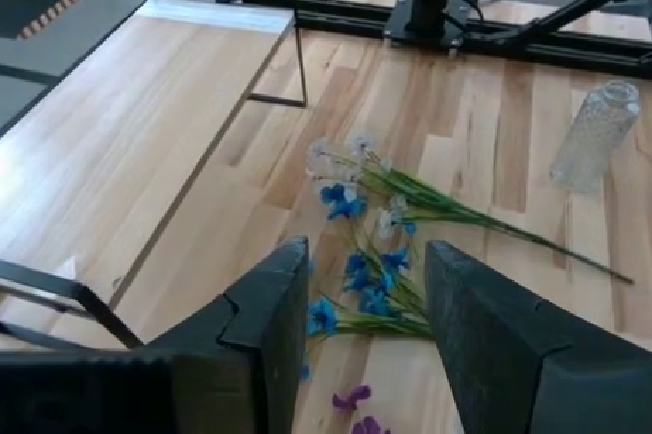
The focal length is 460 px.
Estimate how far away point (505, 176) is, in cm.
56.4
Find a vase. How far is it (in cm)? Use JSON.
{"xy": [608, 110], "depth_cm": 46.5}
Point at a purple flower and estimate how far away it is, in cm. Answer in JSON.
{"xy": [361, 392], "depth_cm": 38.8}
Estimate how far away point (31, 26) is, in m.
2.428
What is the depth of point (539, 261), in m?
0.486
